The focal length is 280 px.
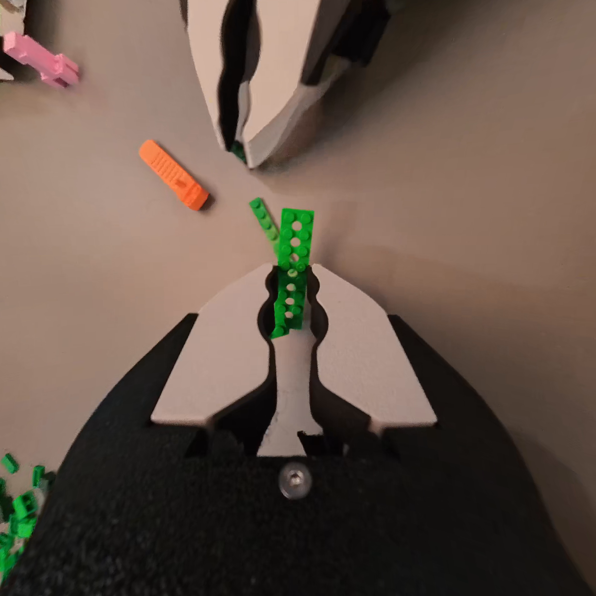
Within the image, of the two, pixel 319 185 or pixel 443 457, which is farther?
pixel 319 185

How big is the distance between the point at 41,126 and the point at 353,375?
0.342m

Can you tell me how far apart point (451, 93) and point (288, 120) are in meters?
0.092

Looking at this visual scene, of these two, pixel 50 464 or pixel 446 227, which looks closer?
pixel 446 227

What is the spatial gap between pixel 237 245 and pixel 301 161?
6.7 centimetres

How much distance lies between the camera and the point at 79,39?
22.7cm

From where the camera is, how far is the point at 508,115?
140 mm

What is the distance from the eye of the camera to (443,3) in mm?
149

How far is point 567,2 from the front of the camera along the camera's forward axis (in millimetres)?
133

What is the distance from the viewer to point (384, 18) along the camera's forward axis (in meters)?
0.129

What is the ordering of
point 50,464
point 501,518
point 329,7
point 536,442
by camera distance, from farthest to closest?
point 50,464, point 536,442, point 329,7, point 501,518

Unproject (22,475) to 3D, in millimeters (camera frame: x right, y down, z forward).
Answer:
(-229, 147, 232)

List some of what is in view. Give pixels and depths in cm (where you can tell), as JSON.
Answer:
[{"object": "bright green two-stud-wide plate", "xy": [294, 243]}, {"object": "orange brick separator", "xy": [173, 176], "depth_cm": 19.0}, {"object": "long thin green plate", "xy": [264, 220], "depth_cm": 17.3}]

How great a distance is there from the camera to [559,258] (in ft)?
0.439

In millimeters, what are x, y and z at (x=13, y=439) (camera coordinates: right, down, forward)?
(-243, 120, 236)

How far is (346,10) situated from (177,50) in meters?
0.170

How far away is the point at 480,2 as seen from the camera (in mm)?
144

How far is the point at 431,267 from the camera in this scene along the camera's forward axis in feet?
0.490
